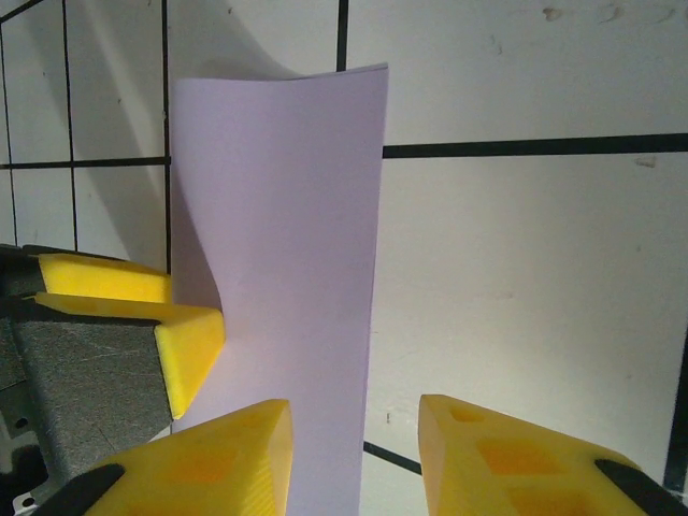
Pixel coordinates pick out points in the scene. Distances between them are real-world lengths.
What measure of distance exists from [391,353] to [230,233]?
85mm

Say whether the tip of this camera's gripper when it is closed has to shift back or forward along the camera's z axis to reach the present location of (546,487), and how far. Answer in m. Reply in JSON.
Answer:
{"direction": "back", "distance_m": 0.036}

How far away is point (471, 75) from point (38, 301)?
14.3 cm

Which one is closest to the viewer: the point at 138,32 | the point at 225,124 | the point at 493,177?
the point at 493,177

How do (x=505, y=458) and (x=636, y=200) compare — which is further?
(x=636, y=200)

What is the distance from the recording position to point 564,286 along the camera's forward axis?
10.7cm

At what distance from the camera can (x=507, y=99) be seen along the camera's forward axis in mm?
111

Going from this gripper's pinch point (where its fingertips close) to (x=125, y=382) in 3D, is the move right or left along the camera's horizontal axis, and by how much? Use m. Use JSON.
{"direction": "left", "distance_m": 0.069}

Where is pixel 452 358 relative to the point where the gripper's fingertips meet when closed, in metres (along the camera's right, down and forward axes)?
(0.030, -0.006, 0.034)

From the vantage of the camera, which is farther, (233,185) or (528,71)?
(233,185)

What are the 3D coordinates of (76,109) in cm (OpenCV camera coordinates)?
(-15.6, -9.0, 24.6)

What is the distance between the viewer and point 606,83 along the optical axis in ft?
0.321

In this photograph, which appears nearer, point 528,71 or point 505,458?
point 505,458

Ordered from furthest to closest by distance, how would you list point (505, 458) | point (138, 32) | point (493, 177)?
point (138, 32)
point (493, 177)
point (505, 458)

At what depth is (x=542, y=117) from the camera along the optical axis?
0.106m

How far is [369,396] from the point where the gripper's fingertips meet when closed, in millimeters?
54

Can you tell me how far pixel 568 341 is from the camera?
0.108m

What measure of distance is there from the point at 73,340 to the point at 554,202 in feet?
0.442

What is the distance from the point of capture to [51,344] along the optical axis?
0.115 metres

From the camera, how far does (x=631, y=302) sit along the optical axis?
0.099 meters

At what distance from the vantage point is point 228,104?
0.562 feet

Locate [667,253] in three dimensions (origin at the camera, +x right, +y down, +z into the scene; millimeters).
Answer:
(73, -2, 95)

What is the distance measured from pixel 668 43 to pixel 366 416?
5.15 inches

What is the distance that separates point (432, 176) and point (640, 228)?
5.3cm

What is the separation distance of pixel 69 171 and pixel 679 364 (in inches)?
12.00

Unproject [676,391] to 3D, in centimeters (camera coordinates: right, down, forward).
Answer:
(7.6, 3.0, 9.6)

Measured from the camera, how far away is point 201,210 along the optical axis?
0.616 ft
